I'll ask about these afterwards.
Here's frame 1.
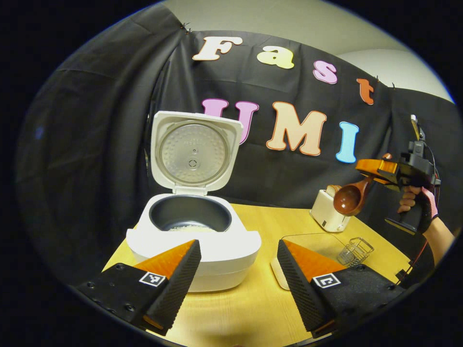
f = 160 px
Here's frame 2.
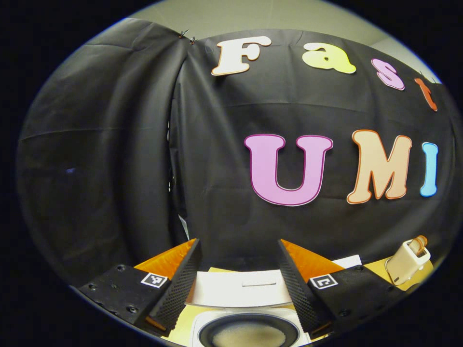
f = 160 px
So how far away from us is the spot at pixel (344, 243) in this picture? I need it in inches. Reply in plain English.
The depth is 17 inches.
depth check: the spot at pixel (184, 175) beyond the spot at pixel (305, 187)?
Yes.
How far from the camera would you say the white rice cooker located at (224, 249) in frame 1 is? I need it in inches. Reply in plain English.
It's roughly 8 inches from the lens.
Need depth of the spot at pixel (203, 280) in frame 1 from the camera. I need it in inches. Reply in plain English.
That's 8 inches.
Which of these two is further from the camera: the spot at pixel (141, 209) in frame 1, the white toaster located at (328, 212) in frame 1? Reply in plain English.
That's the spot at pixel (141, 209) in frame 1.
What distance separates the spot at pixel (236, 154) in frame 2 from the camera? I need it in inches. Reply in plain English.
It's 21 inches away.
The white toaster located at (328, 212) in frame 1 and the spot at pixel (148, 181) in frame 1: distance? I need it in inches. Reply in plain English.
My estimate is 37 inches.
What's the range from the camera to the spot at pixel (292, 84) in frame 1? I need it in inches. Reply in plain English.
Maybe 27 inches.
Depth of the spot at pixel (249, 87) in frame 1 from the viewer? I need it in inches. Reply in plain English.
Maybe 28 inches.
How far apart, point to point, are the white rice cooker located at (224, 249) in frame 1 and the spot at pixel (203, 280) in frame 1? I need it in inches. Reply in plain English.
I get 4 inches.
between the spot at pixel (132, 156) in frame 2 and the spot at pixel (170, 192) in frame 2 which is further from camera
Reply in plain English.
I think the spot at pixel (170, 192) in frame 2.
